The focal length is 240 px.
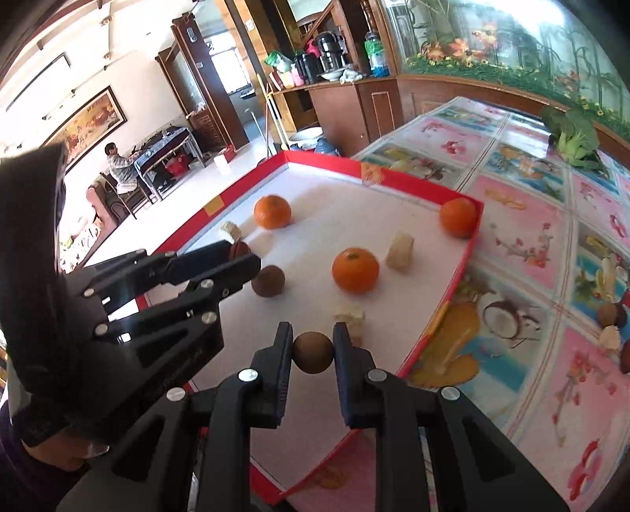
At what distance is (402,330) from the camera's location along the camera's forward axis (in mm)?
147

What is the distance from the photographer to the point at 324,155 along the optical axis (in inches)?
10.63

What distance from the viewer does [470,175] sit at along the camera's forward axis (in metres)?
0.238

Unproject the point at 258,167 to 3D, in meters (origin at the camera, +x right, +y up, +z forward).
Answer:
(-0.069, 0.128, 0.292)

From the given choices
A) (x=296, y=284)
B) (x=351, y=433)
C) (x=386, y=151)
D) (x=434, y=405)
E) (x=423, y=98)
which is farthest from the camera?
(x=423, y=98)

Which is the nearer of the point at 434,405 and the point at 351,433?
the point at 434,405

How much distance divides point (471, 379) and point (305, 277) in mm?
143

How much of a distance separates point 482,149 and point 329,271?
0.313m

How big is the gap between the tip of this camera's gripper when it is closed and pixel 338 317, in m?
0.018

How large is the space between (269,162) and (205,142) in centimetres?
432.5

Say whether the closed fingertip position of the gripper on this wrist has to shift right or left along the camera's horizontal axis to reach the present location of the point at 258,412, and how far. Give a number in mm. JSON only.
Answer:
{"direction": "left", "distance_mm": 18}

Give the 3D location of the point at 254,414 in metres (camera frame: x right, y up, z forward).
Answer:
(-0.018, -0.046, 0.065)

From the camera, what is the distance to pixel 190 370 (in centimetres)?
8.2

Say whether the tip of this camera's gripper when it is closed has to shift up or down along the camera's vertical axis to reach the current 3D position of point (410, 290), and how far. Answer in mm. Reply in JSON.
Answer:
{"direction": "up", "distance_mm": 19}

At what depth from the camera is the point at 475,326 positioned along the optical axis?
0.135 meters

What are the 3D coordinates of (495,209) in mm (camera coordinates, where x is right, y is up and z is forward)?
(190, 59, 193)

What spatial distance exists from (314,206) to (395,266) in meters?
0.114

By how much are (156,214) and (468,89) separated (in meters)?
3.314

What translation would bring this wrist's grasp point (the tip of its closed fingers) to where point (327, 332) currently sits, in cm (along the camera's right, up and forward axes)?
(0.9, -0.7, 2.8)

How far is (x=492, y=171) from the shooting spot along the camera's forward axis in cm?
23.1

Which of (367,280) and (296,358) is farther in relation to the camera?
(367,280)

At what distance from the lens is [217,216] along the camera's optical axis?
0.907 feet

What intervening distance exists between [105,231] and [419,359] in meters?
4.363

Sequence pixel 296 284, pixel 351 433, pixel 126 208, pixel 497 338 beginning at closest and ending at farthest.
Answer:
1. pixel 351 433
2. pixel 497 338
3. pixel 296 284
4. pixel 126 208

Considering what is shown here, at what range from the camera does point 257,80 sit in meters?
1.610

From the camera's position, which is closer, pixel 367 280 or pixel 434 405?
pixel 434 405

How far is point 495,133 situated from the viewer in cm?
29.3
